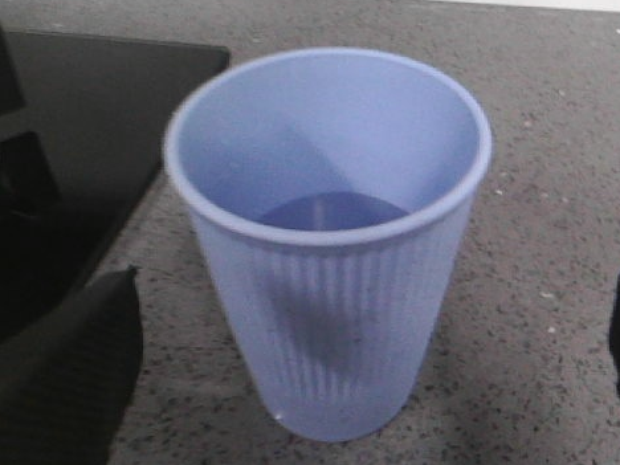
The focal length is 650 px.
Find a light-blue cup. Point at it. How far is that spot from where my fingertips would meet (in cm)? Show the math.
Where the fingertips would meet: pixel (389, 314), depth ≈ 11.7 cm
Light-blue cup: pixel (325, 168), depth ≈ 21.4 cm
Ahead = object depth − fingertip depth = 21.4 − 11.7 = 9.7 cm
Right of the fingertips ≈ -2.1 cm
Down from the fingertips ≈ -2.2 cm
Total distance = √(ahead² + right² + down²) = √(9.7² + (-2.1)² + (-2.2)²) = 10.2 cm
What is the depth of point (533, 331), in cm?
24.7
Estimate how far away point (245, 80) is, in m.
0.191
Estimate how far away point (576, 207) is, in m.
0.304
